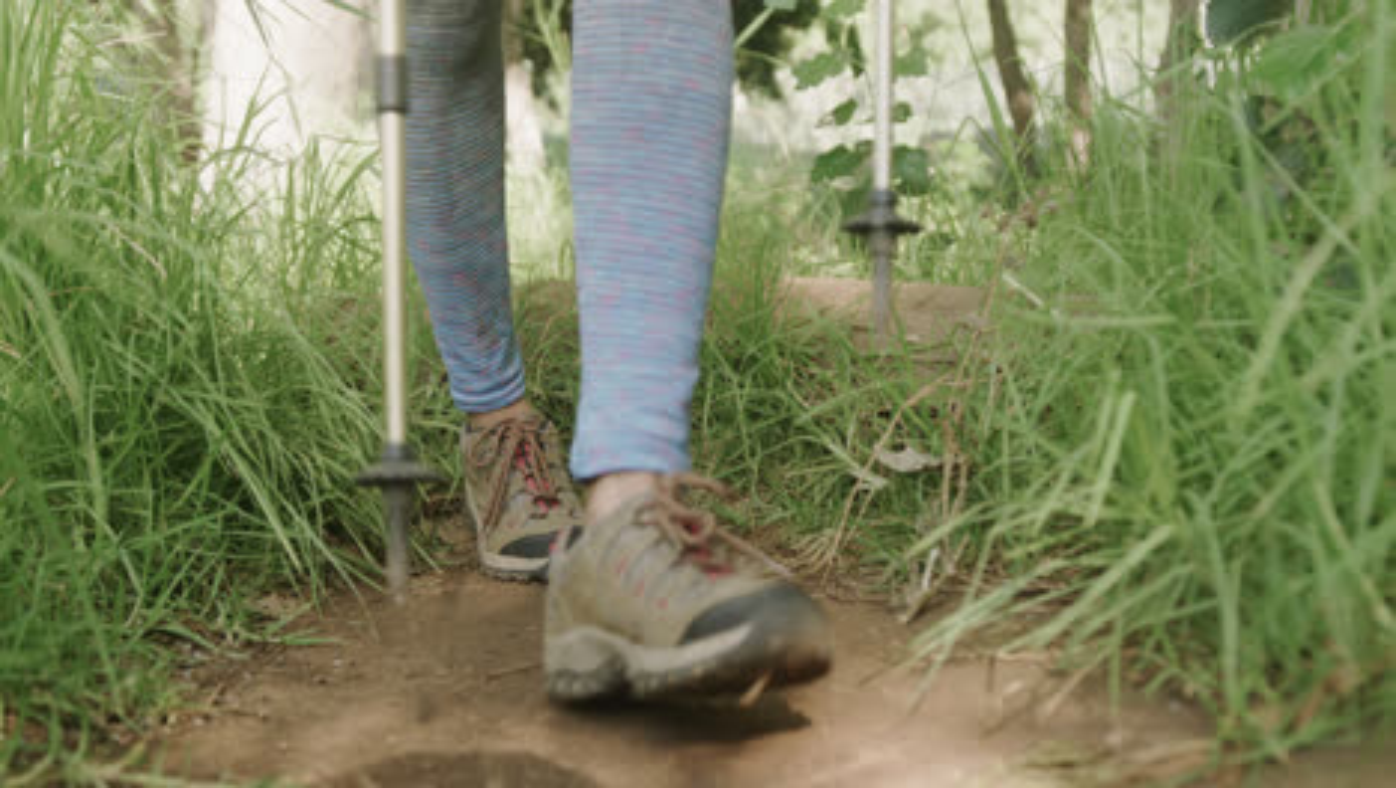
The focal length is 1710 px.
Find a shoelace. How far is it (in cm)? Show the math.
Position in the image: (699, 523)
Endpoints: (657, 491), (788, 574)
Size in pixels = sqrt((788 - 657)^2 + (574 - 491)^2) = 155 px
True size ≈ 10.7 cm
Depth = focal length * true size / size in pixels = 1710 * 10.7 / 155 = 118.0 cm
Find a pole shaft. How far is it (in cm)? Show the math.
Position in the image: (392, 276)
Endpoints: (392, 114), (395, 443)
Size in pixels = sqrt((395 - 392)^2 + (443 - 114)^2) = 329 px
True size ≈ 23.2 cm
Depth = focal length * true size / size in pixels = 1710 * 23.2 / 329 = 120.6 cm
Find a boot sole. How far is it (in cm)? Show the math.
Position in the image: (678, 664)
Endpoints: (544, 670), (830, 658)
Size in pixels = sqrt((830 - 544)^2 + (670 - 658)^2) = 286 px
True size ≈ 18.5 cm
Depth = focal length * true size / size in pixels = 1710 * 18.5 / 286 = 110.6 cm
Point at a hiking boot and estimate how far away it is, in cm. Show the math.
Position in the image: (675, 607)
Endpoints: (550, 592), (827, 628)
Size in pixels = sqrt((827 - 550)^2 + (628 - 592)^2) = 279 px
True size ≈ 18.8 cm
Depth = focal length * true size / size in pixels = 1710 * 18.8 / 279 = 115.2 cm
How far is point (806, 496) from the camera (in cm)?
160.7
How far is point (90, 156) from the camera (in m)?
1.487
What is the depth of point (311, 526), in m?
1.536
